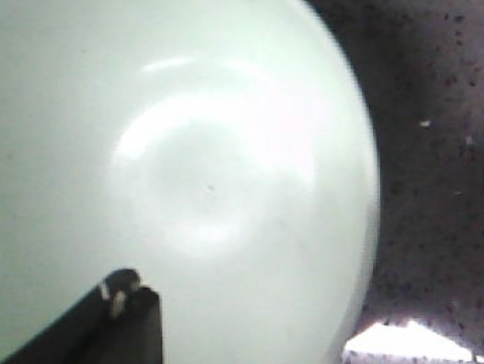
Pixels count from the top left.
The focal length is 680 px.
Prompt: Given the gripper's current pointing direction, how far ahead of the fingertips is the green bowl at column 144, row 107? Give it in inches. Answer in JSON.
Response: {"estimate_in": 4.9}

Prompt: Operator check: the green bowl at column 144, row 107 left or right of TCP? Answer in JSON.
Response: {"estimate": "left"}

